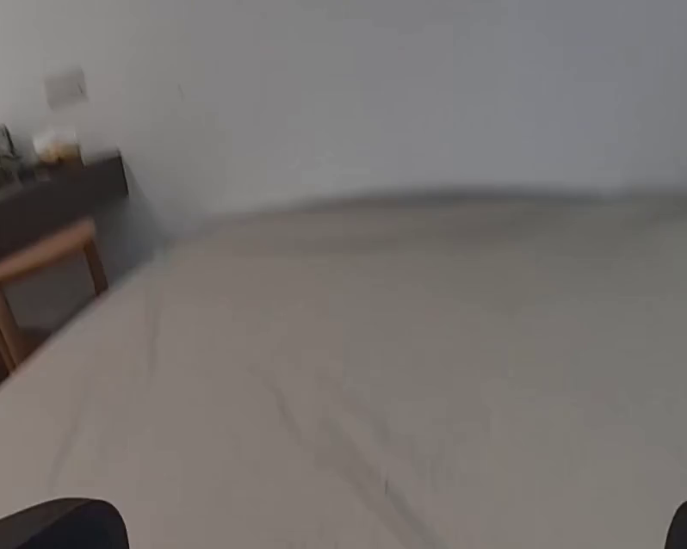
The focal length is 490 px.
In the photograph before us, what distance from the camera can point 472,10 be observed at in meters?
1.129

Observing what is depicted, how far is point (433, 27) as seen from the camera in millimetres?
1166

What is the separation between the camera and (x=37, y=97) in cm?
141.3

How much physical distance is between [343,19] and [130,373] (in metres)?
1.019

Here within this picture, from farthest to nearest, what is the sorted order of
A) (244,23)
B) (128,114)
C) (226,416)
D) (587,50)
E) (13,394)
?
1. (128,114)
2. (244,23)
3. (587,50)
4. (13,394)
5. (226,416)

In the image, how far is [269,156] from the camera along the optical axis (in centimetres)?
138.0

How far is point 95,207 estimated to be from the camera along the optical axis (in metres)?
1.332

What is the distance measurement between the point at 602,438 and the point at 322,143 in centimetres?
109.4

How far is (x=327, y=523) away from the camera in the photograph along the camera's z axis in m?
0.416

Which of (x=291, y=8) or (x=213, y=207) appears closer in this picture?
(x=291, y=8)

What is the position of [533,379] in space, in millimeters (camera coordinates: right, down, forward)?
(235, 132, 569)

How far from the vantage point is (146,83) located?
134.8cm

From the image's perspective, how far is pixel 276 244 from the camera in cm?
115.3

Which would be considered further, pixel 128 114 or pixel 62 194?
pixel 128 114

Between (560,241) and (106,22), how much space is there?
1.436 meters

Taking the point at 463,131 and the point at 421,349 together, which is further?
the point at 463,131

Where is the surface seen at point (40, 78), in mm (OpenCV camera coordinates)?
(-1049, -652, 1387)

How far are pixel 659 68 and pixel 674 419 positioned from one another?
3.606ft

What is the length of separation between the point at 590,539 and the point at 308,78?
1245mm

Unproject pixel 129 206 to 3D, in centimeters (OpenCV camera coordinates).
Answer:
(-71.0, -21.9, 151.8)

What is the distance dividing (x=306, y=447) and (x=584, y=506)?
294 millimetres

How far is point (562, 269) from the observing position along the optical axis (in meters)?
0.842

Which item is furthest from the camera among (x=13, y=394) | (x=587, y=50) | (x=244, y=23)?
(x=244, y=23)
